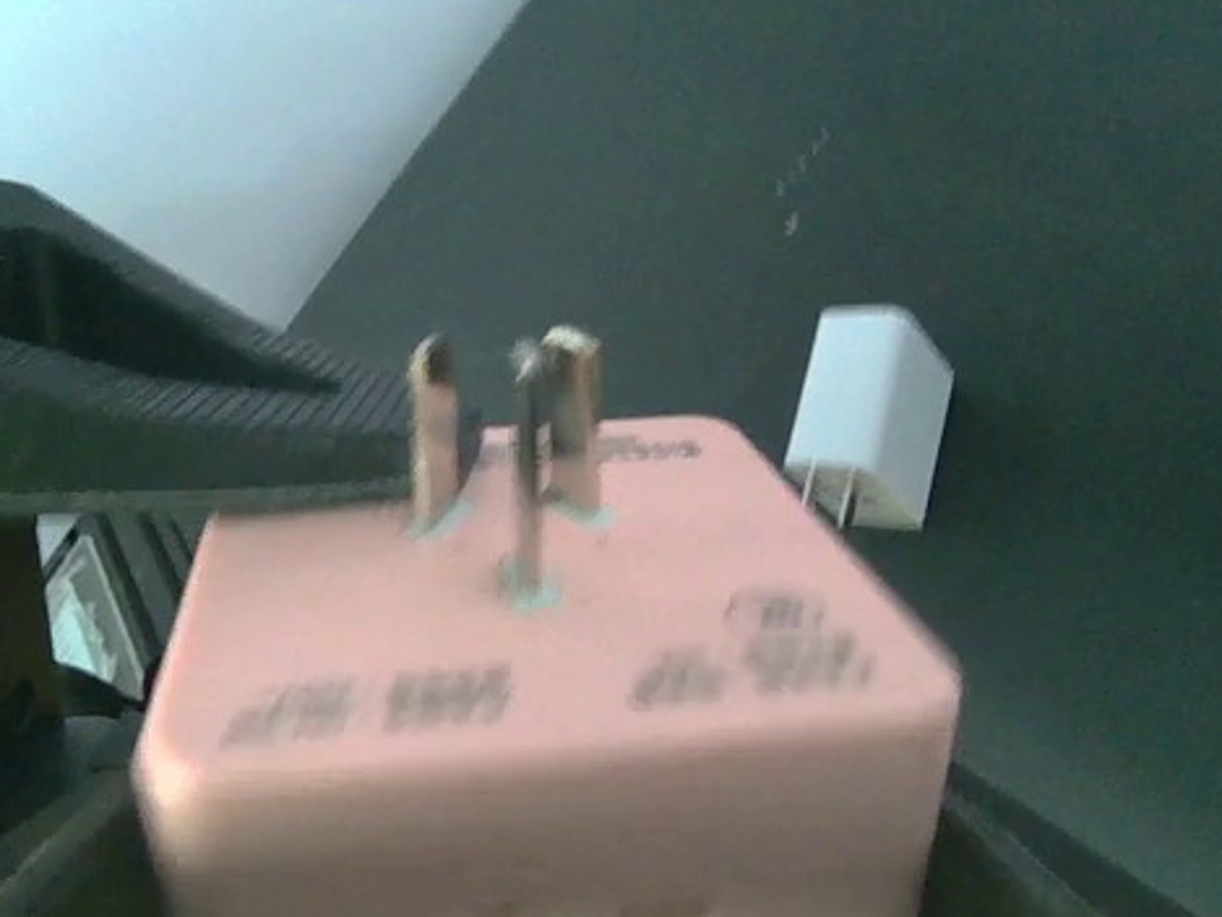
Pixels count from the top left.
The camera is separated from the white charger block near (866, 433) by 28.8 centimetres.
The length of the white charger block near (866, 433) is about 7.1 centimetres.
